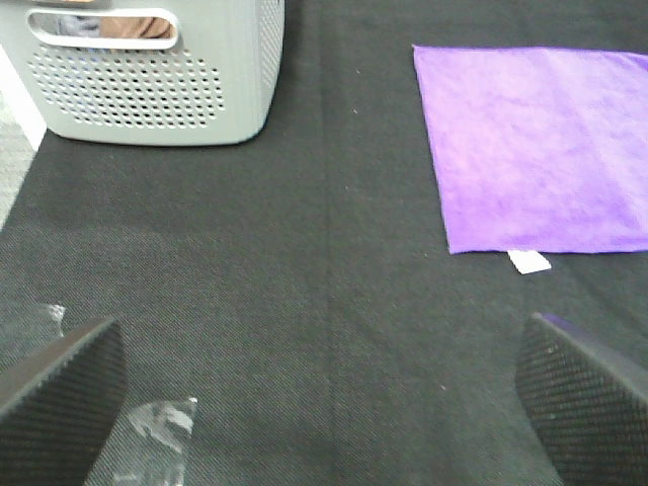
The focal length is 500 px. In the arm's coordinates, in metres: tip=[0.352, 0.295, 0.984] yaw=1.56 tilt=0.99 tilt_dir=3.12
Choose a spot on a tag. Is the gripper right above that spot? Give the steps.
Tag: at (530, 262)
Going straight down, the gripper lands at: (308, 477)
Offset right in the picture ≈ 0.152 m
Offset up in the picture ≈ 0.138 m
Picture right, in the arm's axes = (cos(yaw), sin(yaw)) = (cos(1.56), sin(1.56)) = (0.011, 1.000)
Picture up, in the arm's axes = (-sin(yaw), cos(yaw)) = (-1.000, 0.011)
Move = offset right · picture right + offset up · picture up = 0.152 · (0.011, 1.000) + 0.138 · (-1.000, 0.011) = (-0.136, 0.154) m
New position = tip + move = (0.352, 0.295) + (-0.136, 0.154) = (0.216, 0.449) m
Length of the move = √((-0.136)² + 0.154²) = 0.205 m
Lined up (within 0.02 m)? 0.205 ≥ 0.02, so no
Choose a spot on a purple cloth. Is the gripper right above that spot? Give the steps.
Purple cloth: at (539, 129)
Going straight down, the gripper lands at: (308, 477)
Offset right in the picture ≈ 0.194 m
Offset up in the picture ≈ 0.274 m
Picture right, in the arm's axes = (cos(yaw), sin(yaw)) = (cos(1.56), sin(1.56)) = (0.011, 1.000)
Picture up, in the arm's axes = (-sin(yaw), cos(yaw)) = (-1.000, 0.011)
Move = offset right · picture right + offset up · picture up = 0.194 · (0.011, 1.000) + 0.274 · (-1.000, 0.011) = (-0.272, 0.197) m
New position = tip + move = (0.352, 0.295) + (-0.272, 0.197) = (0.080, 0.492) m
Length of the move = √((-0.272)² + 0.197²) = 0.336 m
Lined up (within 0.02 m)? 0.336 ≥ 0.02, so no
